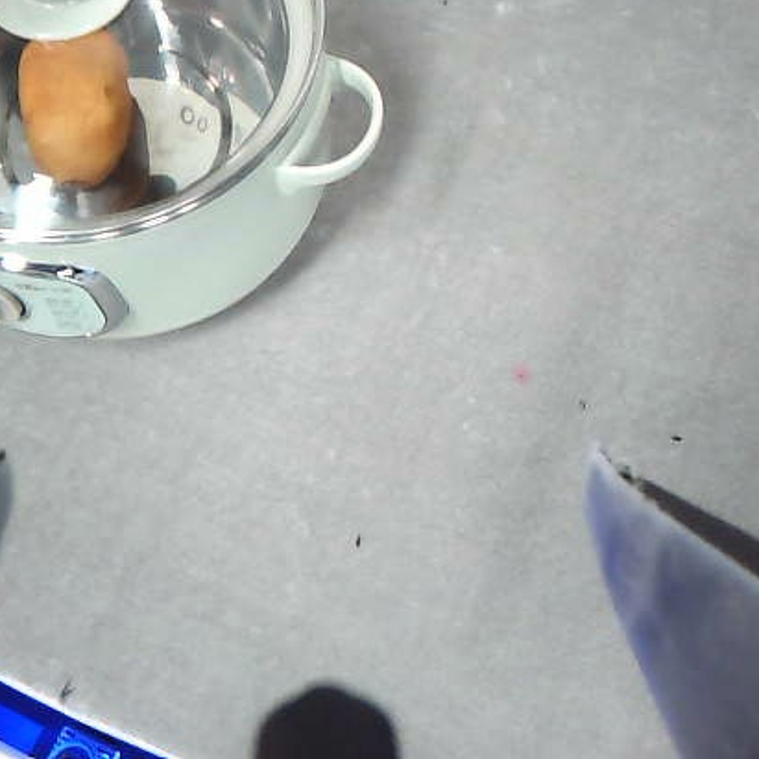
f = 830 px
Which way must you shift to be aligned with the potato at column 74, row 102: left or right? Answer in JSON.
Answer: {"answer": "left"}
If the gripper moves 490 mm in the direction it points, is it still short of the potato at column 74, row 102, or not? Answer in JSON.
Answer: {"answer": false}
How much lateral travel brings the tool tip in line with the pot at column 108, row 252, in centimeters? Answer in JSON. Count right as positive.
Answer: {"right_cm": -9.2}
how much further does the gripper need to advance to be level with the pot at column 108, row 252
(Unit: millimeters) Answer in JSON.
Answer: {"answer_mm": 240}
